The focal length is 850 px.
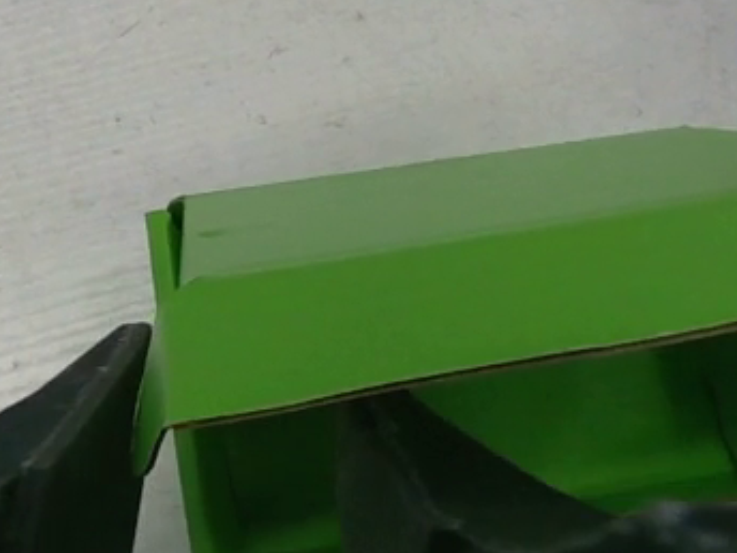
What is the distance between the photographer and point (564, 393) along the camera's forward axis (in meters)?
0.206

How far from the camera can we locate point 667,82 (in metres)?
0.232

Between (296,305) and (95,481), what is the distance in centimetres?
3.3

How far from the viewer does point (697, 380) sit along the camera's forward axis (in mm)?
211

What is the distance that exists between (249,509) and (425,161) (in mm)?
92

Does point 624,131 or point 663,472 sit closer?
point 663,472

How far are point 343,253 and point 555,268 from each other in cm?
2.5

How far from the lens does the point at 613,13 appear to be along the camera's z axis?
235 mm

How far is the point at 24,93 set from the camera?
20.5cm

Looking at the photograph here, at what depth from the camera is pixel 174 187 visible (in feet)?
0.674

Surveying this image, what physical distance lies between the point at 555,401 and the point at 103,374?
0.402 ft

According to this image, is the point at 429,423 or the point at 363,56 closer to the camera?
the point at 429,423

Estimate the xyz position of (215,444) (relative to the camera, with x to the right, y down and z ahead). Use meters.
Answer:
(-0.035, 0.038, 0.188)

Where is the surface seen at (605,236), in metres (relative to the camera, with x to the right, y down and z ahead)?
(0.028, -0.005, 0.104)

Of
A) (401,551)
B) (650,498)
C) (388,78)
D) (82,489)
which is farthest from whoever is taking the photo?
(388,78)

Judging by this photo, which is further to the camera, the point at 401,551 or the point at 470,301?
the point at 470,301

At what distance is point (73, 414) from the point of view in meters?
0.098

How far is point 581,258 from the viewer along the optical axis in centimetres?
10.3

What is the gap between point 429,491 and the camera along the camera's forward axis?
8.0cm

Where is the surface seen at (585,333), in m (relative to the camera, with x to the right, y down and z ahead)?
(0.024, 0.006, 0.099)

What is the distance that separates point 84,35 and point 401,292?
151mm

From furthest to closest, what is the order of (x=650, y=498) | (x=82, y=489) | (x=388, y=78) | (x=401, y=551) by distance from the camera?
(x=388, y=78), (x=650, y=498), (x=82, y=489), (x=401, y=551)

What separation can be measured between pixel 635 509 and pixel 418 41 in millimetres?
126
